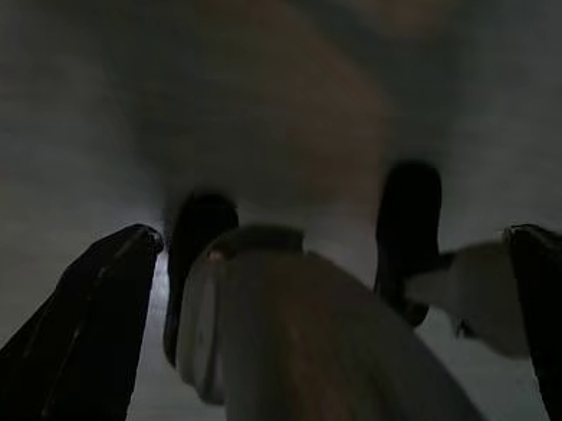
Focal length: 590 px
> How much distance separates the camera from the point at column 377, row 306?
182 mm
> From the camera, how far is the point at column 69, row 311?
81 mm
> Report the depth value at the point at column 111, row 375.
88 mm
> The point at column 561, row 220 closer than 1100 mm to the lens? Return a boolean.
True
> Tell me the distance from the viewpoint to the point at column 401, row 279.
624 mm
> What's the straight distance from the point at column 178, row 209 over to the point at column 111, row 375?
517 mm
